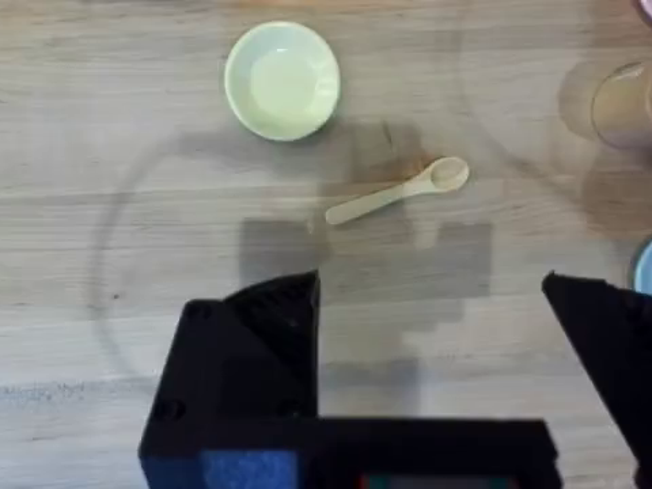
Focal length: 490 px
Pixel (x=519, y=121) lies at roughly 15 inches from the camera.
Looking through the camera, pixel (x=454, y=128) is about 15 inches away.
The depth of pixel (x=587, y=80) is 15 inches.
